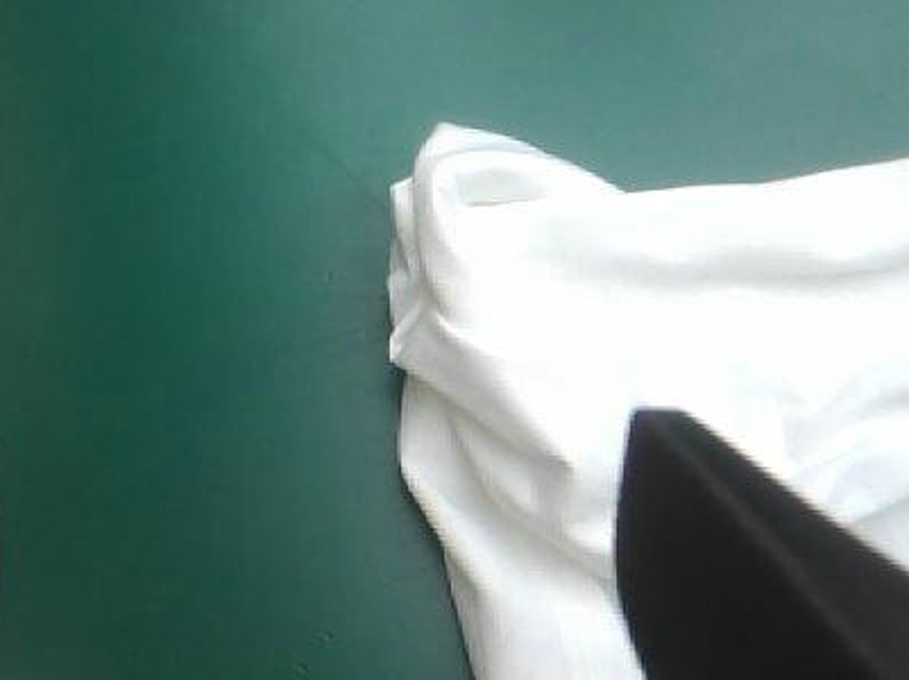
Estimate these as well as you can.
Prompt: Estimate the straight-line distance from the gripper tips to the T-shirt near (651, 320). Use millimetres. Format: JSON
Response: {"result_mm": 321}

